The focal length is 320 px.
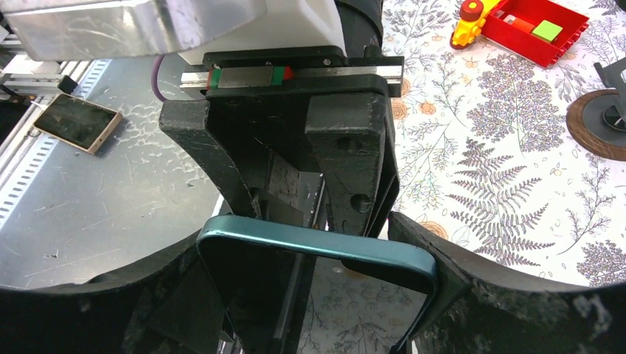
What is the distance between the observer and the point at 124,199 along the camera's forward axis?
0.448 metres

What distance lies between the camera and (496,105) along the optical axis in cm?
39.6

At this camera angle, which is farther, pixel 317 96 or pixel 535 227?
pixel 535 227

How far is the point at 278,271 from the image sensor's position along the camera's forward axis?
0.352 feet

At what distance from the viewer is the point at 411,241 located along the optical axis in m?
0.116

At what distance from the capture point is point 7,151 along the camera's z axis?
1.797 feet

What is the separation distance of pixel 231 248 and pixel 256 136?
4.4cm

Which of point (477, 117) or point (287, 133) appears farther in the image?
point (477, 117)

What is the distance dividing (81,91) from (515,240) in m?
0.720

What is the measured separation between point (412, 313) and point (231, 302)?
0.213ft

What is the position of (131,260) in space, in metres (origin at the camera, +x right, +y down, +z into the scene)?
(-0.234, 0.102, 0.402)

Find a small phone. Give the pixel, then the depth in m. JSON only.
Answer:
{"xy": [74, 122], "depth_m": 0.523}

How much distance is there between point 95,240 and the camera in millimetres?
426

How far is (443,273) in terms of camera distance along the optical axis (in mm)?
87

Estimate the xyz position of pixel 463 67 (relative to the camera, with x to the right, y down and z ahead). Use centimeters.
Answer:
(20.1, -15.5, 43.3)

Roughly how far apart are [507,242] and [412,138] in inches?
6.22

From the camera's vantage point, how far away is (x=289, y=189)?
0.149m

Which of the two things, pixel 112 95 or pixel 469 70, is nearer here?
pixel 469 70
